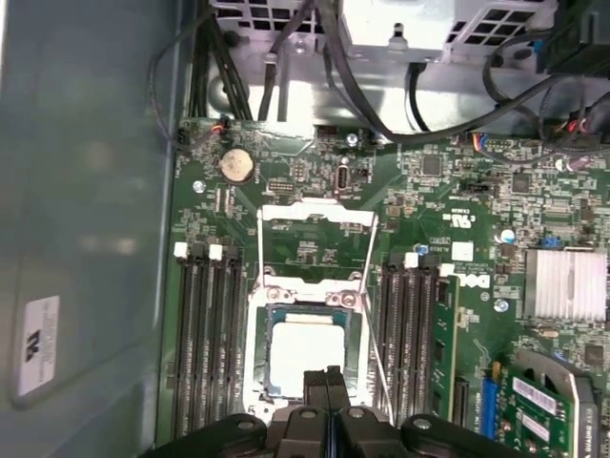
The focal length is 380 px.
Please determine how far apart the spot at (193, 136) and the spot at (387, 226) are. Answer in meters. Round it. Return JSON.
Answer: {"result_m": 0.13}
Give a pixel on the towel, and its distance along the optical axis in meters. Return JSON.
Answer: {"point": null, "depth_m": null}
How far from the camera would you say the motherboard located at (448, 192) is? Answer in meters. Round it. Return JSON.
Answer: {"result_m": 0.24}
